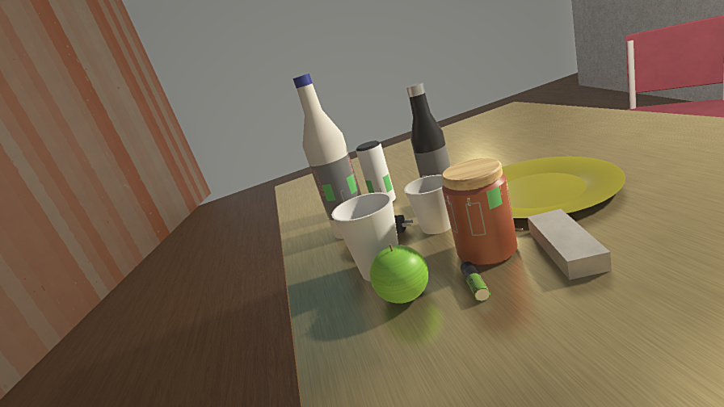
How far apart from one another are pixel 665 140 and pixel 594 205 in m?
0.278

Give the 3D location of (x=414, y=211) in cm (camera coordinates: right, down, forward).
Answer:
(8.9, 1.3, 65.4)

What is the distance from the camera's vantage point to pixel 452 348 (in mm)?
415

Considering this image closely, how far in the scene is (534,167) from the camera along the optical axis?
0.765m

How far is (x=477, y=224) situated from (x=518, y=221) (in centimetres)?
14.7

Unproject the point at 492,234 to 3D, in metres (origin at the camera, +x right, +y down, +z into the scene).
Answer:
(0.170, 0.040, 0.508)

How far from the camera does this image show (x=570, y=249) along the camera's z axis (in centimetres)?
46.8

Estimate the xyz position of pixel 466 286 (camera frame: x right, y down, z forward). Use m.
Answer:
(0.135, 0.107, 0.504)

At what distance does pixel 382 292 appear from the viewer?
0.488m

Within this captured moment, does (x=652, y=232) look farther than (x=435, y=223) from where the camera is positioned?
No

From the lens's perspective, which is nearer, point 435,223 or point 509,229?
point 509,229

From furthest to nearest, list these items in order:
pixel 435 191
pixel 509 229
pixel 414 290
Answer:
pixel 435 191, pixel 509 229, pixel 414 290

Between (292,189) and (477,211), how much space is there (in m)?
0.753

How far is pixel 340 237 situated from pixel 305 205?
270mm

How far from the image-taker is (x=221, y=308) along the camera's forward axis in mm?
2402

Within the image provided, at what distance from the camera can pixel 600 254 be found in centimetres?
44.6

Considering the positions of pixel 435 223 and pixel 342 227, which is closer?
pixel 342 227

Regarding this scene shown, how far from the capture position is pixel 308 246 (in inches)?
29.82

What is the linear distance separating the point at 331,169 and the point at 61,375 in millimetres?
2492

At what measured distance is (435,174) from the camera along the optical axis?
71.0 centimetres

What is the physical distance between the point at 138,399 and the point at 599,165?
2115mm

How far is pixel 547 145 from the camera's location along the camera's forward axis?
88.2 cm

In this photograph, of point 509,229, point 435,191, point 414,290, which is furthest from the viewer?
point 435,191
